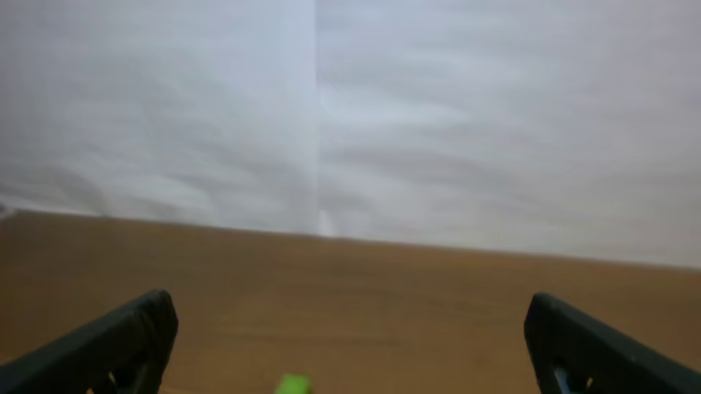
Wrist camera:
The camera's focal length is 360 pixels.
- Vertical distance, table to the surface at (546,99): 251 millimetres
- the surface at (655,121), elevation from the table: 222 millimetres
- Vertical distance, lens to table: 298 millimetres
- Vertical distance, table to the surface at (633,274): 0 millimetres
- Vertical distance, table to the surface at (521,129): 208 millimetres
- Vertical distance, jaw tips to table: 236 millimetres
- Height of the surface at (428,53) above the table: 313 millimetres
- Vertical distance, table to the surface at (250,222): 32 millimetres
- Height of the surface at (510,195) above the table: 105 millimetres
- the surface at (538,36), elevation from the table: 331 millimetres
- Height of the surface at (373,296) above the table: 0 millimetres
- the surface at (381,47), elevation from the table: 321 millimetres
